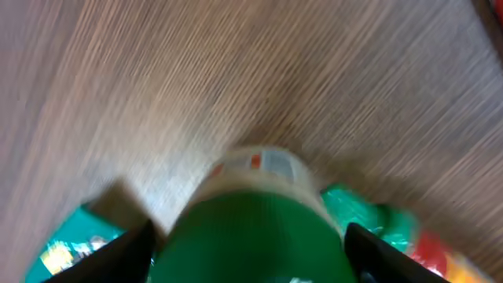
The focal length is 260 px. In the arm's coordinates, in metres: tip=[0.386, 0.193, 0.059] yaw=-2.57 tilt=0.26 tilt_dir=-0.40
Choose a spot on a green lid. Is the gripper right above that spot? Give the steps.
Green lid: at (259, 231)
Where the gripper would land: (266, 171)
Gap right in the picture ≈ 0.006 m (measured parallel to the ground, though from here the point appears left of the landing spot)
Gap up in the picture ≈ 0.017 m (measured parallel to the ground, though from here the point appears below the landing spot)
Picture right, in the arm's axes = (cos(yaw), sin(yaw)) = (cos(-2.57), sin(-2.57)) = (-0.841, -0.541)
Picture up, in the arm's axes = (-sin(yaw), cos(yaw)) = (0.541, -0.841)
Move = gap right × picture right + gap up × picture up = 0.006 × (-0.841, -0.541) + 0.017 × (0.541, -0.841) = (0.004, -0.018) m
New position = tip + move = (0.386, 0.193) + (0.004, -0.018) = (0.390, 0.175) m
Length of the move = √(0.004² + (-0.018)²) = 0.018 m
Lined up (within 0.02 m)? 0.018 < 0.02, so yes
